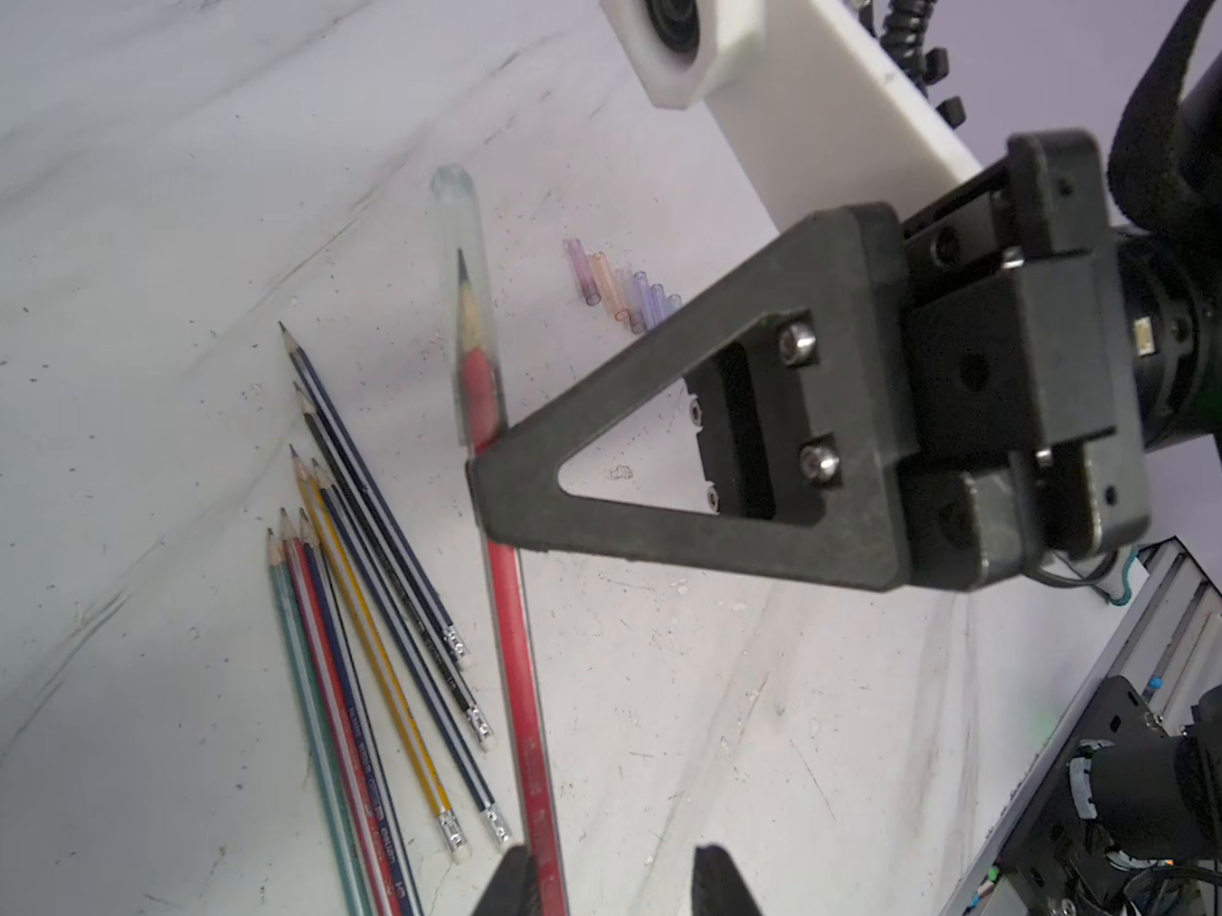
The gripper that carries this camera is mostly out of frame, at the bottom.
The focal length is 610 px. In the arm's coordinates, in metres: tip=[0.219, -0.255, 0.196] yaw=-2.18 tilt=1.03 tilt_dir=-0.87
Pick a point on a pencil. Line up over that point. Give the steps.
Pencil: pixel (305, 480)
Where the gripper would land: (448, 889)
Error right in the image ≈ -0.085 m
Error up in the image ≈ 0.154 m
Image right, in the arm's axes = (cos(yaw), sin(yaw)) = (cos(-2.18), sin(-2.18)) = (-0.572, -0.820)
Image up, in the arm's axes = (-sin(yaw), cos(yaw)) = (0.820, -0.572)
Move = error right × image right + error up × image up = -0.085 × (-0.572, -0.820) + 0.154 × (0.820, -0.572) = (0.175, -0.018) m
New position = tip + move = (0.219, -0.255) + (0.175, -0.018) = (0.394, -0.273) m
Length of the move = √(0.175² + (-0.018)²) = 0.176 m
Lined up before moving (within 0.02 m)? 0.176 ≥ 0.02, so no
